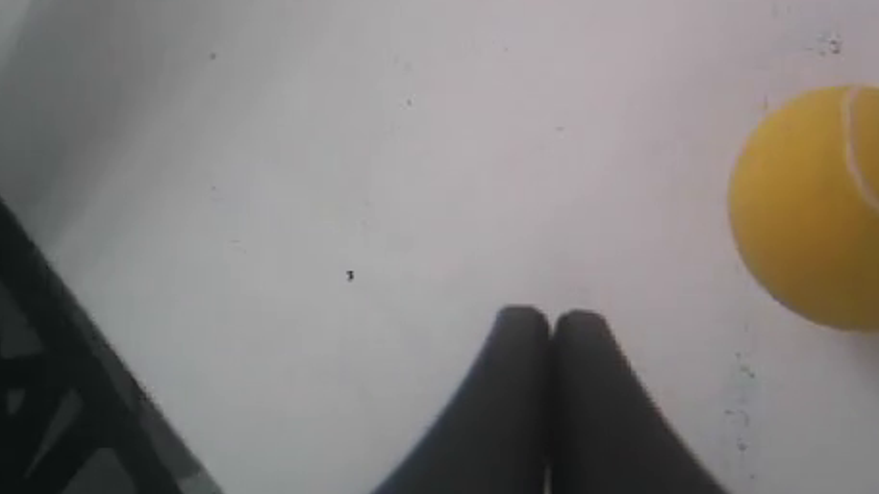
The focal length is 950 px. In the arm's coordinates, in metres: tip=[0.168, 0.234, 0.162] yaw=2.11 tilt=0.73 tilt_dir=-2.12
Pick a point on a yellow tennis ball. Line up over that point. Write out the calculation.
Yellow tennis ball: pixel (858, 214)
Going straight down, the gripper lands at: (753, 396)
Gap right in the picture ≈ 0.034 m
Gap up in the picture ≈ 0.038 m
Picture right, in the arm's axes = (cos(yaw), sin(yaw)) = (cos(2.11), sin(2.11)) = (-0.513, 0.858)
Picture up, in the arm's axes = (-sin(yaw), cos(yaw)) = (-0.858, -0.513)
Move = gap right * picture right + gap up * picture up = 0.034 * (-0.513, 0.858) + 0.038 * (-0.858, -0.513) = (-0.050, 0.010) m
New position = tip + move = (0.168, 0.234) + (-0.050, 0.010) = (0.118, 0.244) m
Distance to move = sqrt((-0.050)^2 + 0.010^2) = 0.051 m
Lined up before the move (within 0.02 m)? 0.051 >= 0.02, so no
